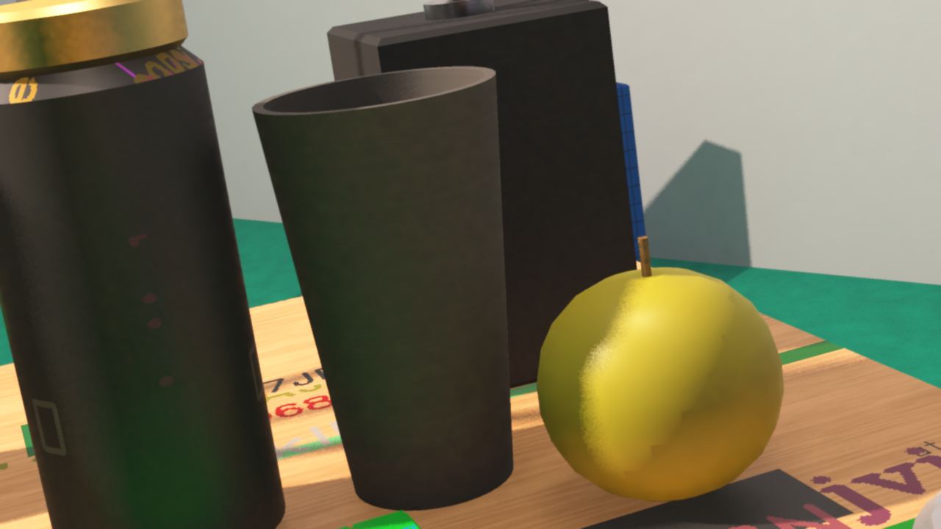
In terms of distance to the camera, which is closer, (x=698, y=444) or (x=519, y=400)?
(x=698, y=444)

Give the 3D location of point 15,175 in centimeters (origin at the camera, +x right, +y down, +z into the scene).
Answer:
(-10.5, -2.1, 33.7)

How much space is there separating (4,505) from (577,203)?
0.200 metres

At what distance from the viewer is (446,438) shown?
1.272 ft

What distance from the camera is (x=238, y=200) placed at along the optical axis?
4302mm

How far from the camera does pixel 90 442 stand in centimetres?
35.3

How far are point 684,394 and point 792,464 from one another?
0.059 metres

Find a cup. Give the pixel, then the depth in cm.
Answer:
(402, 273), 37.0 cm

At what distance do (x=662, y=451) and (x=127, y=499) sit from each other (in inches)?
5.14

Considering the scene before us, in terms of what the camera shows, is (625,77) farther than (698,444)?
Yes

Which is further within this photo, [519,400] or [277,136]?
[519,400]

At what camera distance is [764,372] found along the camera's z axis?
359 millimetres

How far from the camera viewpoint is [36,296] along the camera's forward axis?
34.6cm

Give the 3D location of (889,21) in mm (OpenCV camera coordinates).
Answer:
(787, -456, 2737)

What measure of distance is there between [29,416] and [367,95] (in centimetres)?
12.9

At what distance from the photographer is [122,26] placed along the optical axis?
33.5 cm

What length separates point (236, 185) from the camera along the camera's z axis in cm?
428.9

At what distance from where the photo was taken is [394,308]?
0.374 metres
